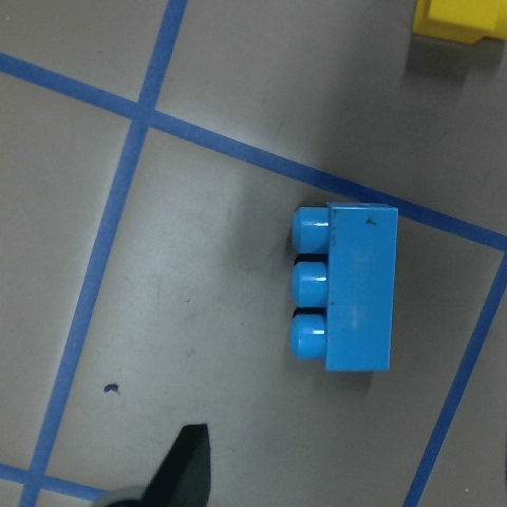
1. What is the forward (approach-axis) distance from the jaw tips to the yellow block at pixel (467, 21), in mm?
Roughly 115mm.
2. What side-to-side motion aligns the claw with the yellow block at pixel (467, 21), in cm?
6.2cm right.
